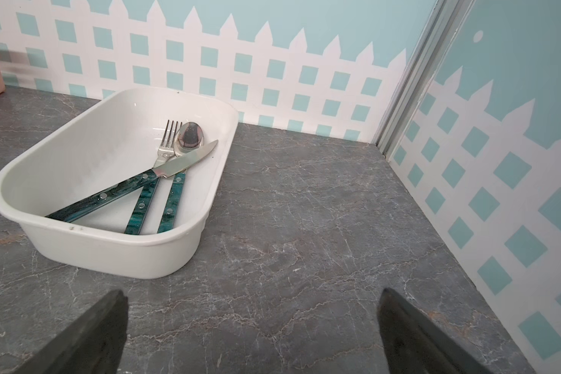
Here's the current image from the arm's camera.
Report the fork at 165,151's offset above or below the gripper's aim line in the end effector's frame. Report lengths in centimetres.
down 5.6 centimetres
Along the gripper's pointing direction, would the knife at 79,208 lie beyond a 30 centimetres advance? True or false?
false
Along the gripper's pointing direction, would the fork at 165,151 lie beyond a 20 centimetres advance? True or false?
true
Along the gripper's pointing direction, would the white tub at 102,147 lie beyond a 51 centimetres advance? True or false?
false
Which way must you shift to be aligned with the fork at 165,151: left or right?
left
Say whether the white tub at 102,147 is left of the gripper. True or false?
true
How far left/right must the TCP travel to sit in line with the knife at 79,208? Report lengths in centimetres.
left 15.2 centimetres
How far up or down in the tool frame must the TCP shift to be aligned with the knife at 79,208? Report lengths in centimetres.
down 5.1 centimetres
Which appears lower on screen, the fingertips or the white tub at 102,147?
the fingertips
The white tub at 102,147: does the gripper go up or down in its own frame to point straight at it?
down
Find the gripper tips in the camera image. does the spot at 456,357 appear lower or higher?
lower
